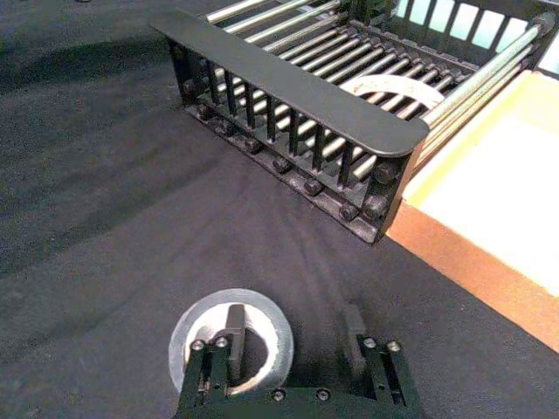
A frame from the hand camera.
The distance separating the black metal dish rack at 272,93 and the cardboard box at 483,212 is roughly seventeen centimetres.
